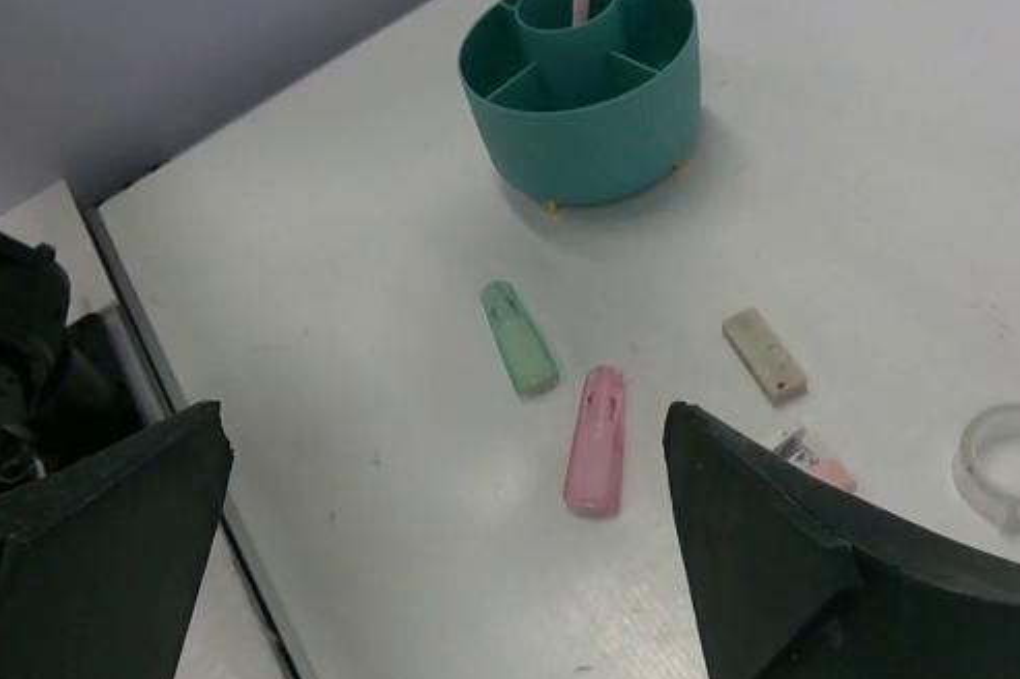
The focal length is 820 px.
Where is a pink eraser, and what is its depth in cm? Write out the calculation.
Location: (592, 489)
Edge pixels: (575, 439), (624, 445)
Size in the image = sqrt((624 - 575)^2 + (445 - 439)^2) = 49 px
Physical size: about 2.6 cm
Depth = focal length * physical size / size in the image = 820 * 2.6 / 49 = 43.5 cm
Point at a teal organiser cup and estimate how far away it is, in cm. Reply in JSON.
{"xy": [615, 71], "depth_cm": 48.7}
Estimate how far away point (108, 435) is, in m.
0.516
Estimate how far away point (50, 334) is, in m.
0.449
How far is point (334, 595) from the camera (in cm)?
42.5
